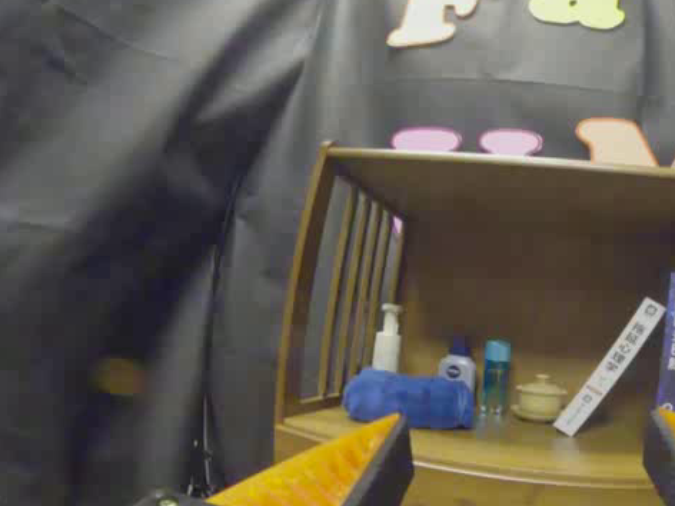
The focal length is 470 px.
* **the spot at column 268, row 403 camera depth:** 895 mm
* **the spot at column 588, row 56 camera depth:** 865 mm
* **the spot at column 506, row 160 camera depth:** 494 mm
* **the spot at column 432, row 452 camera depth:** 480 mm
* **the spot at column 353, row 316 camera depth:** 722 mm
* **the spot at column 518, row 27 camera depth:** 963 mm
